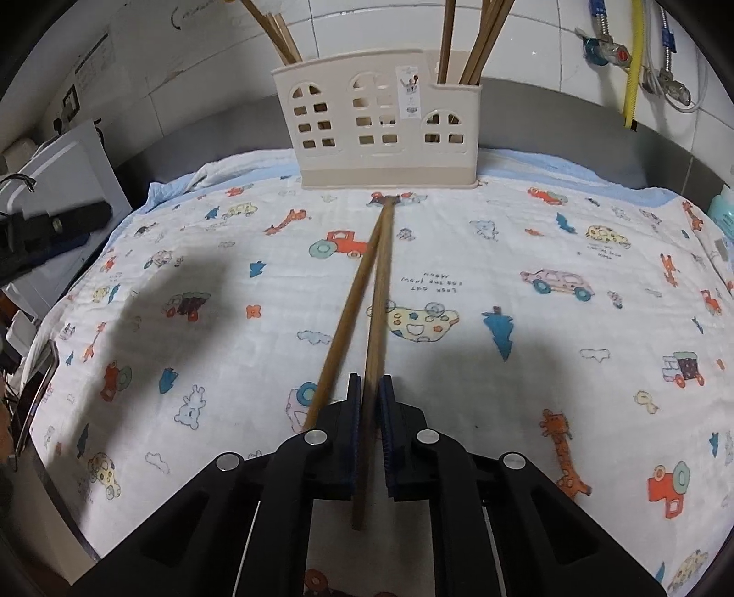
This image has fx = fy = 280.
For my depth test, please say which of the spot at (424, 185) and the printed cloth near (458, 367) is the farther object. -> spot at (424, 185)
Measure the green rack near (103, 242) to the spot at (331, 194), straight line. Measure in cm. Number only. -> no green rack in view
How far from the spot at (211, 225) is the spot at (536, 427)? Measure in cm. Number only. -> 34.0
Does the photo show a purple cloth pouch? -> no
